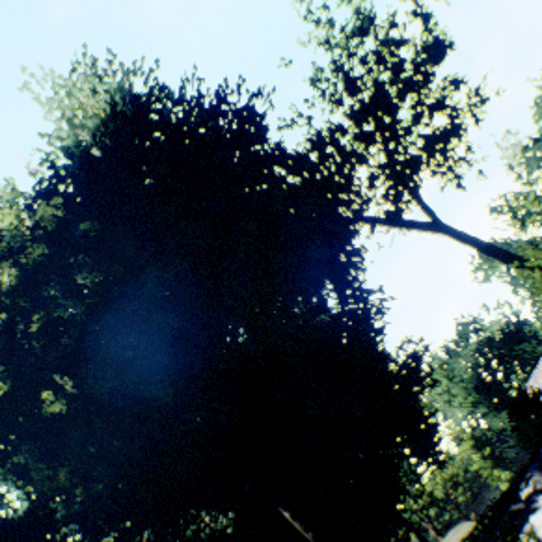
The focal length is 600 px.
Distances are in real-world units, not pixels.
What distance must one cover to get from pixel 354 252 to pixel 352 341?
626cm

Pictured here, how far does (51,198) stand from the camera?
25462 mm

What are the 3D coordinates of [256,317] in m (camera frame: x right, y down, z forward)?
(-0.84, 2.21, 27.73)

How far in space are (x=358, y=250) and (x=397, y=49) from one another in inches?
487

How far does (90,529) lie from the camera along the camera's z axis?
24.1m

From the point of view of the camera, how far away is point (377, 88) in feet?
88.1

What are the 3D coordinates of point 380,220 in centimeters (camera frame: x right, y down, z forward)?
(470, -216, 2724)

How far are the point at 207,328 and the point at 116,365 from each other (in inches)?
206

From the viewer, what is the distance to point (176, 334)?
25014 millimetres

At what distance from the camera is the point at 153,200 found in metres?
25.6

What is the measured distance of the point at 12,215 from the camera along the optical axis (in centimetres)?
2065

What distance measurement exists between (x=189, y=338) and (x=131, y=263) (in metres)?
5.20

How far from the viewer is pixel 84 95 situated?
23.3 meters

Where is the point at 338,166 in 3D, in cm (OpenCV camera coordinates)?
(291, -474, 2839)

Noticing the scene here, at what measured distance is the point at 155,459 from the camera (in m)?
24.5

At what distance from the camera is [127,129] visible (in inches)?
988

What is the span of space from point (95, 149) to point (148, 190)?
12.6ft
